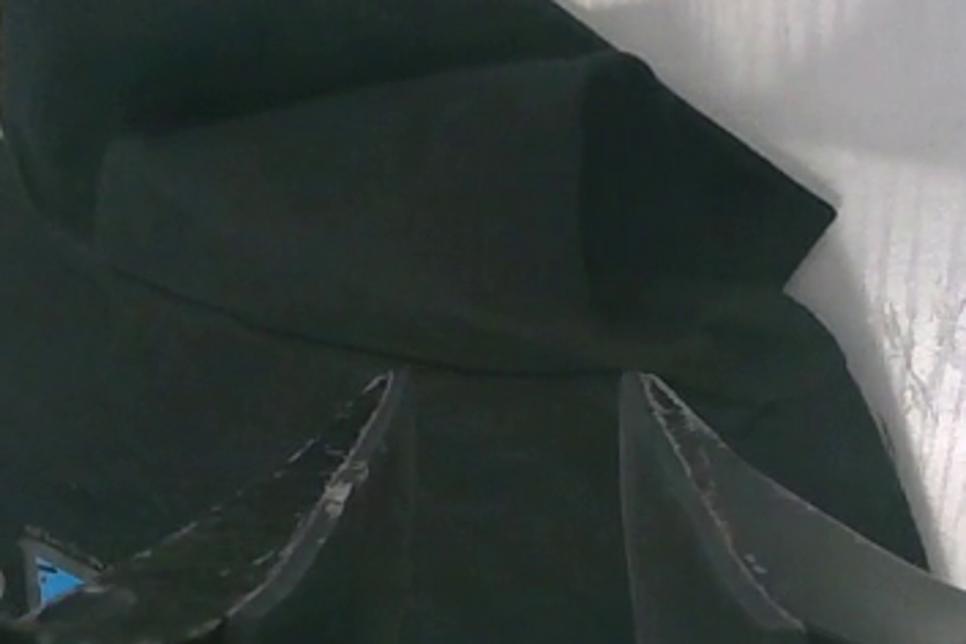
### I need to know whether the black cloth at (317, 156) is less than 4.2 centimetres from the hand's fingertips. Write 1 for yes and 0 for no.
0

